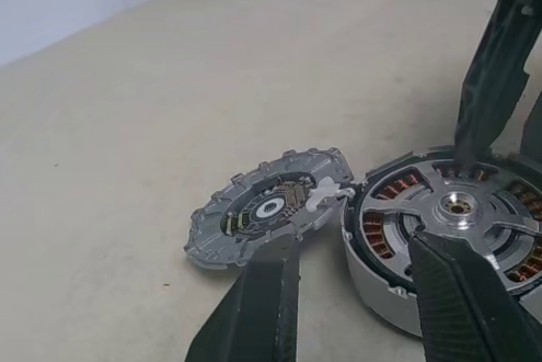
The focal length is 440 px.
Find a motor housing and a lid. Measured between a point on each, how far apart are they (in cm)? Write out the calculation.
Motor housing: at (463, 232), depth ≈ 17.3 cm
Lid: at (267, 213), depth ≈ 21.9 cm
Difference in the image plane ≈ 8.3 cm
Depth difference = 21.9 - 17.3 = 4.6 cm
Total distance = √(difference in the image plane² + depth difference²) = √(8.3² + 4.6²) = 9.5 cm
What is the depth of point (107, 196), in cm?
28.2
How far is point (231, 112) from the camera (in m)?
0.34
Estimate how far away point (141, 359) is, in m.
0.18
